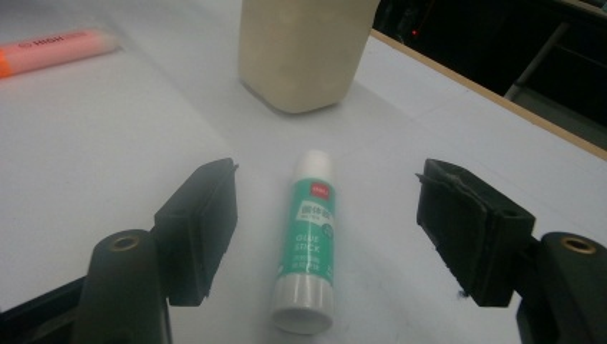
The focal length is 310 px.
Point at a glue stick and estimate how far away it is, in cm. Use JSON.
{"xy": [302, 303], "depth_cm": 11.9}
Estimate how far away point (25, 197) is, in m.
0.150
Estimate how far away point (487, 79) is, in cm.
143.0
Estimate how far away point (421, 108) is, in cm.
31.9
